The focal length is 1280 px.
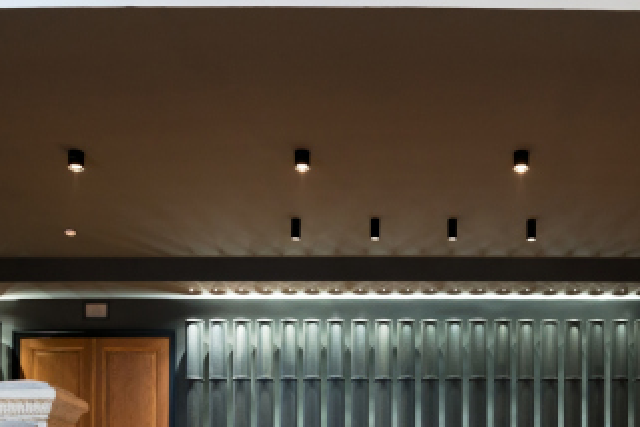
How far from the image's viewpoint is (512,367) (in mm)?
12176

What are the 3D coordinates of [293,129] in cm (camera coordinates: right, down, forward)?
(-14, -46, 704)

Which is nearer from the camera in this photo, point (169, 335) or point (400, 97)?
point (400, 97)

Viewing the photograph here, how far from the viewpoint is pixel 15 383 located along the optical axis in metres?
5.59

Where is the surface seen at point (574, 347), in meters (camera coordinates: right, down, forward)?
(2.47, 1.30, 12.21)

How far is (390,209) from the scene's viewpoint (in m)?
9.13

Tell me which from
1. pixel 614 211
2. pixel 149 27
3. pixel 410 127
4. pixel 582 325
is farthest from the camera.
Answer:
pixel 582 325

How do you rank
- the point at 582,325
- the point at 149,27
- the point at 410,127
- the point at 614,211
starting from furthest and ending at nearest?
the point at 582,325 > the point at 614,211 > the point at 410,127 > the point at 149,27

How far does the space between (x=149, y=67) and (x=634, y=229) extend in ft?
16.2

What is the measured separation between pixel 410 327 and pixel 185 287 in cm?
228

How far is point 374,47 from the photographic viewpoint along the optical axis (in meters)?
5.74

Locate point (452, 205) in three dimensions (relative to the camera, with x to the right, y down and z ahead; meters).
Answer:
(0.93, -0.06, 8.93)

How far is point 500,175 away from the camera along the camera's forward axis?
798cm

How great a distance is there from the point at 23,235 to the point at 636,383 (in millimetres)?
5894

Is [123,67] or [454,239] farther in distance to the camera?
[454,239]

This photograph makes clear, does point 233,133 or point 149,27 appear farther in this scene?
point 233,133

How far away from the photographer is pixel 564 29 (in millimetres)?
5439

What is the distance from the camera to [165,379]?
12406 mm

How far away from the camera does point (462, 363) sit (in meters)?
12.3

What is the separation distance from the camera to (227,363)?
40.6 feet

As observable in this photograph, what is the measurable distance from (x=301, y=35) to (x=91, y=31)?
90 centimetres

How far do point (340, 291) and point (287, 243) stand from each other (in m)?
1.52

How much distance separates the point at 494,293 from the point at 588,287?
91 cm
